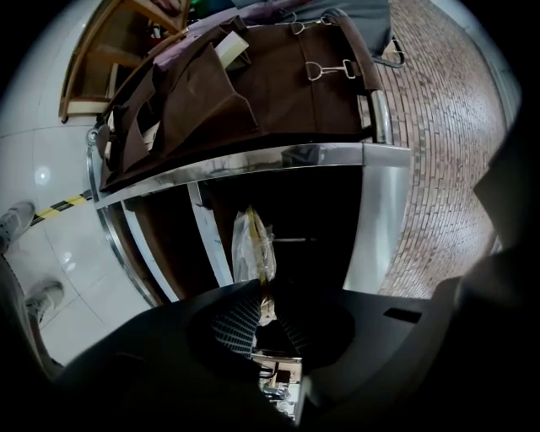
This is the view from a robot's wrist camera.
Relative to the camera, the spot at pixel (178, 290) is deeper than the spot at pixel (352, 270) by 0.21 m.
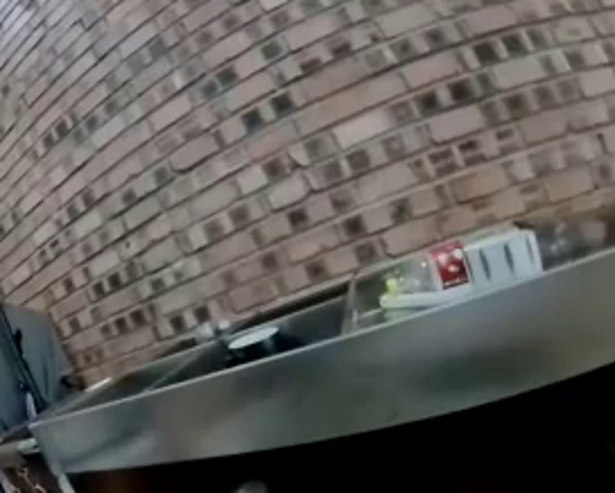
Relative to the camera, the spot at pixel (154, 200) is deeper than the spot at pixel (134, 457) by 0.52 m.
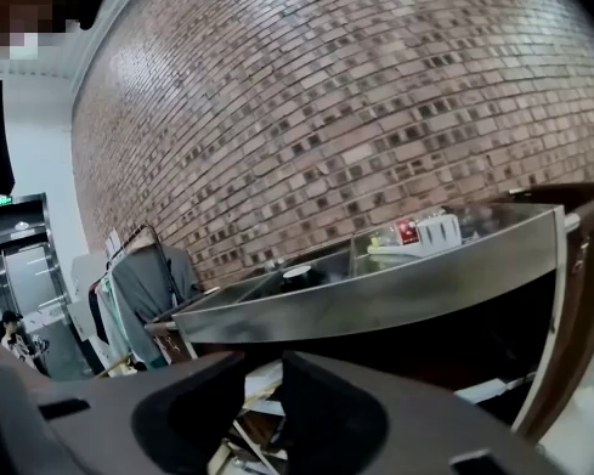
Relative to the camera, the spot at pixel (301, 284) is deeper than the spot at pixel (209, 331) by 0.08 m.
